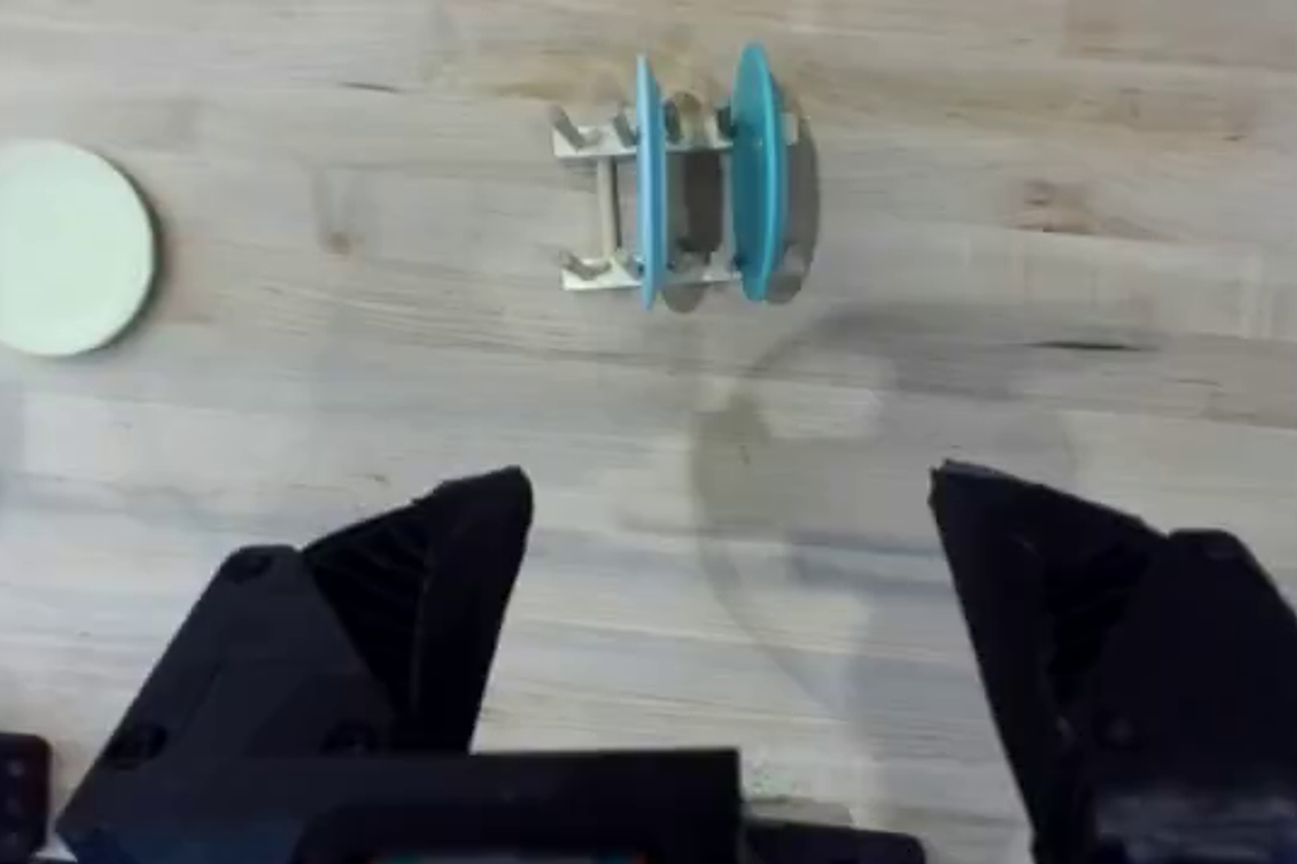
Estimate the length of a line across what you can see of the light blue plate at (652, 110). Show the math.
True size: about 9.8 cm
Edges: (649, 66), (655, 298)
Size in the image = sqrt((655 - 649)^2 + (298 - 66)^2) = 232 px
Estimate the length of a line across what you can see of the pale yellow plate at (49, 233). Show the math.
True size: about 11.6 cm
Edges: (4, 342), (96, 158)
Size in the image = sqrt((96 - 4)^2 + (342 - 158)^2) = 206 px
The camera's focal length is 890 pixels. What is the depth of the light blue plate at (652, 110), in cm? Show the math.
Distance from the camera = focal length * true size / size in the image = 890 * 9.8 / 232 = 37.6 cm
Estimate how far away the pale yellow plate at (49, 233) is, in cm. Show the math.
Distance from the camera = focal length * true size / size in the image = 890 * 11.6 / 206 = 50.1 cm
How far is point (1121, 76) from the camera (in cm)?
46.1
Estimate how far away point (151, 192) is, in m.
0.484
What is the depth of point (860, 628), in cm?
48.4
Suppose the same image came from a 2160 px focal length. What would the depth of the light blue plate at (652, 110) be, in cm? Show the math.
Distance from the camera = focal length * true size / size in the image = 2160 * 9.8 / 232 = 91.2 cm
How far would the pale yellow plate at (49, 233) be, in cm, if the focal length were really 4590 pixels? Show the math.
Distance from the camera = focal length * true size / size in the image = 4590 * 11.6 / 206 = 258.5 cm
